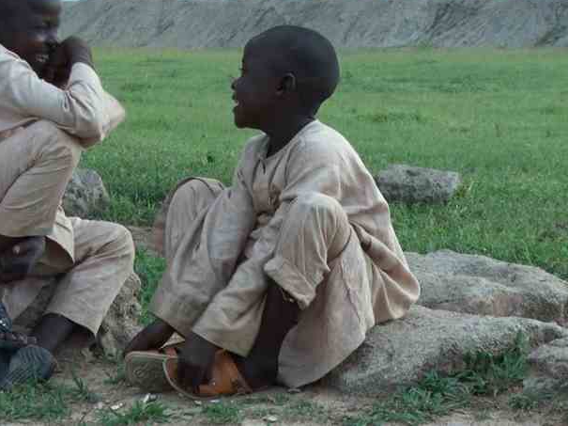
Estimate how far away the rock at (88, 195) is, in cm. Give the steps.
Edges: (85, 167), (85, 218)
Real span ≈ 29.4 cm
Span in pixels = 218 - 167 = 51 px
Focal length ≈ 1250 px
Depth = focal length · real span / span in pixels = 1250 · 29.4 / 51 = 720.6 cm
